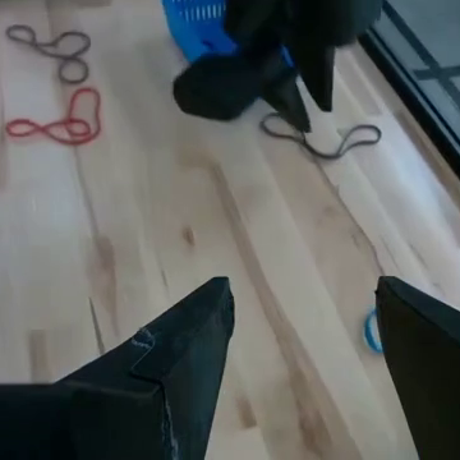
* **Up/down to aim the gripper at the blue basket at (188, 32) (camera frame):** Up.
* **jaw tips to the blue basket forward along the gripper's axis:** 36.2 centimetres.
